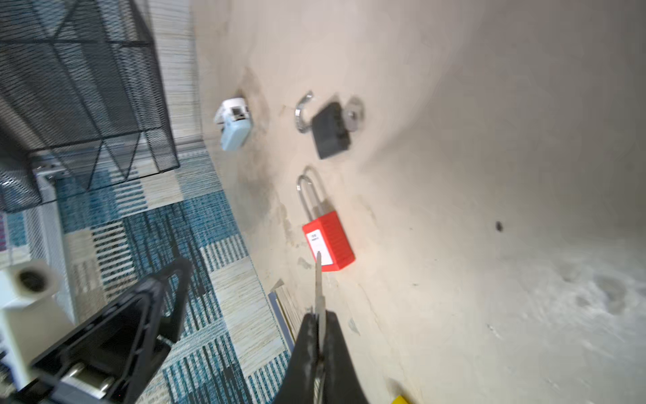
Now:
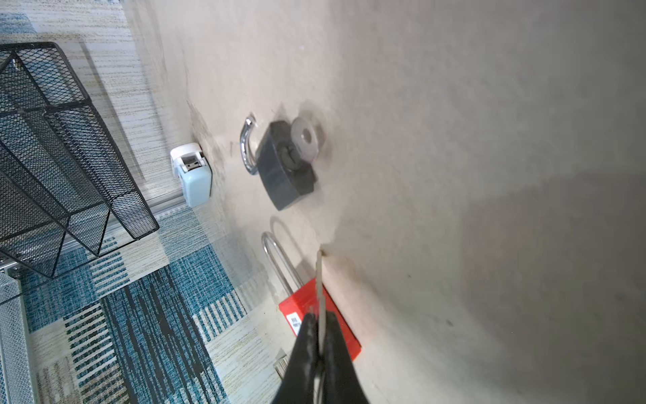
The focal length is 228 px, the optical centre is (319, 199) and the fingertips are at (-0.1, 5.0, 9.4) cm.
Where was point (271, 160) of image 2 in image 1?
[324, 125]
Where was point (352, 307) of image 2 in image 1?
[355, 231]
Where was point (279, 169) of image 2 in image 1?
[329, 131]
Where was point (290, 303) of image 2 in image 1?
[315, 223]
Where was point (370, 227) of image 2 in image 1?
[383, 178]
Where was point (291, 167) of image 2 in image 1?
[338, 132]
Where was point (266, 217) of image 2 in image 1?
[301, 165]
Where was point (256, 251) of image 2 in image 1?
[280, 194]
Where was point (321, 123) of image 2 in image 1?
[363, 110]
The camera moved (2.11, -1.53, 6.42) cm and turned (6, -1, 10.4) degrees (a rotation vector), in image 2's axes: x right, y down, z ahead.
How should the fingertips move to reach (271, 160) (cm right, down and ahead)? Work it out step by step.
Match in image 1: (324, 125)
Lens distortion: small
Corrected for the turn = (324, 125) rotated by (-6, 1, -10.4) degrees = (317, 150)
Parallax in x = 317 - 271 = 46 px
Pixels from centre = 317 - 319 = -2 px
Depth = (focal length · move right - pixels from centre · move ahead) / parallax = (228 · 2.11 - (-2) · 6.42) / 46 = (481.08 - (-12.84)) / 46 = 493.92 / 46 = 10.7 cm
Right of the camera = (x - centre x) · depth / focal length = (271 - 319) · 10.7 / 228 = -2.3 cm
Down from the camera = (y - centre y) · depth / focal length = (160 - 199) · 10.7 / 228 = -1.8 cm
From the fingertips = (right, down, depth) - fingertips = (-2.3, -1.8, 10.7) - (-0.1, 5.0, 9.4) = (-2.2, -6.8, 1.3) cm
Would closing now pinch that exact spot? no
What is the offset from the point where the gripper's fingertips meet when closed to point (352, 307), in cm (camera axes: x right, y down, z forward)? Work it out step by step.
Match in image 1: (355, 231)
Lens distortion: small
Corrected for the turn = (355, 231) rotated by (-6, 1, -10.4) degrees = (367, 248)
Parallax in y = 248 - 307 = -59 px
Pixels from centre = 248 - 199 = 49 px
Depth = (focal length · move down - pixels from centre · move ahead) / parallax = (228 · (-1.53) - 49 · 6.42) / (-59) = (-348.84 - 314.58) / (-59) = -663.42 / (-59) = 11.2 cm
Right of the camera ≈ 1.6 cm
Down from the camera ≈ 5.0 cm
From the fingertips = (right, down, depth) - fingertips = (1.6, 5.0, 11.2) - (-0.1, 5.0, 9.4) = (1.7, 0.0, 1.8) cm
Would closing now pinch that exact spot? no
